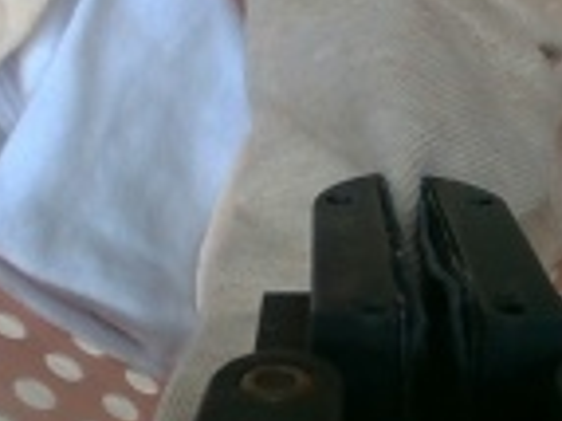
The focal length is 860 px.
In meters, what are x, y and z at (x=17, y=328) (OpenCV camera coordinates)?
(-0.056, 0.025, 0.187)

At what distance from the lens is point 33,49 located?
0.182m

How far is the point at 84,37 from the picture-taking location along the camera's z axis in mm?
180

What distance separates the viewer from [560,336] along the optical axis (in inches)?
3.02

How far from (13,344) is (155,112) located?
5.8 cm

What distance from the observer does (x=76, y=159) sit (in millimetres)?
181

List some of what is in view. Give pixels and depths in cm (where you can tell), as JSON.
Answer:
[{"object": "pale lilac sock", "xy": [104, 96], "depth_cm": 18.4}, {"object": "tan sock", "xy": [402, 21]}]

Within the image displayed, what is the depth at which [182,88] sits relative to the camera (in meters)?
0.198

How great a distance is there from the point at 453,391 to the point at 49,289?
0.133m

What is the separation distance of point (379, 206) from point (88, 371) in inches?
4.09

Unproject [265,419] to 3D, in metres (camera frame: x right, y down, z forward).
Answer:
(-0.001, 0.016, 0.068)

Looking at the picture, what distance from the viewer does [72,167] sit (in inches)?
7.13

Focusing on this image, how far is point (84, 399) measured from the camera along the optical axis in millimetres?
178

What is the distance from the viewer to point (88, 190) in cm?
18.4
